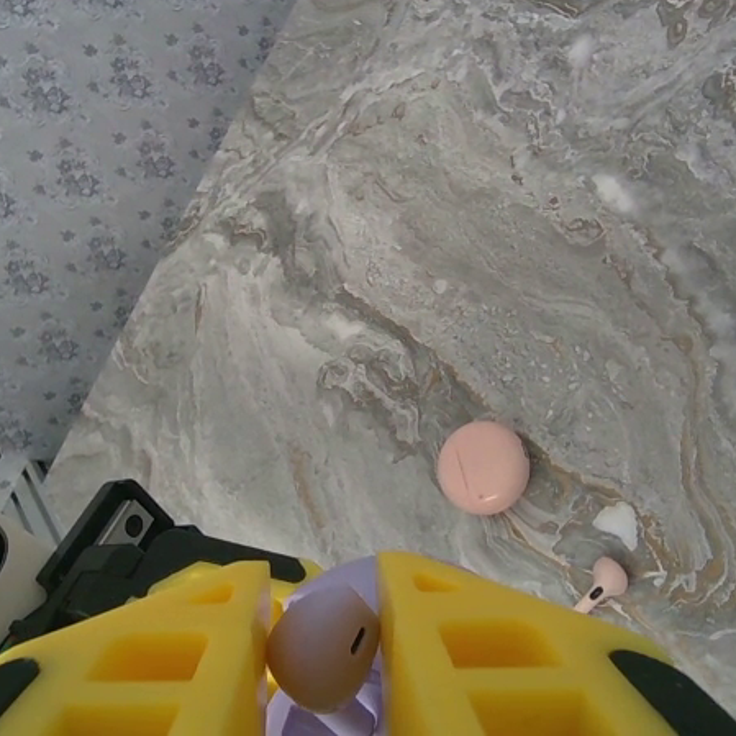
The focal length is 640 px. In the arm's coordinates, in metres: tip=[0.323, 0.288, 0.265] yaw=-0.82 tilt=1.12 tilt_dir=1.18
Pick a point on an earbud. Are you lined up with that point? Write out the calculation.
Earbud: at (323, 651)
Going straight down, the gripper lands at: (322, 585)
Offset right in the picture: about 0.005 m
Offset up in the picture: about -0.010 m
Picture right, in the arm's axes = (cos(yaw), sin(yaw)) = (cos(-0.82), sin(-0.82)) = (0.682, -0.731)
Picture up, in the arm's axes = (-sin(yaw), cos(yaw)) = (0.731, 0.682)
Move = offset right * picture right + offset up * picture up = 0.005 * (0.682, -0.731) + (-0.010) * (0.731, 0.682) = (-0.004, -0.010) m
Goal = tip + move = (0.323, 0.288) + (-0.004, -0.010) = (0.319, 0.278) m
Length of the move = sqrt((-0.004)^2 + (-0.010)^2) = 0.011 m
Lined up (within 0.02 m)? 0.011 < 0.02, so yes
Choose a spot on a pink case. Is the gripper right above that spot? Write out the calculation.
Pink case: at (482, 467)
Going straight down, the gripper lands at: (322, 585)
Offset right in the picture: about -0.080 m (measured in the arm's xy plane; from this camera angle, the point appears right of the landing spot)
Offset up in the picture: about 0.093 m
Picture right, in the arm's axes = (cos(yaw), sin(yaw)) = (cos(-0.82), sin(-0.82)) = (0.682, -0.731)
Picture up, in the arm's axes = (-sin(yaw), cos(yaw)) = (0.731, 0.682)
Move = offset right * picture right + offset up * picture up = -0.080 * (0.682, -0.731) + 0.093 * (0.731, 0.682) = (0.013, 0.122) m
Goal = tip + move = (0.323, 0.288) + (0.013, 0.122) = (0.336, 0.410) m
Length of the move = sqrt(0.013^2 + 0.122^2) = 0.123 m
Lined up (within 0.02 m)? 0.123 >= 0.02, so no
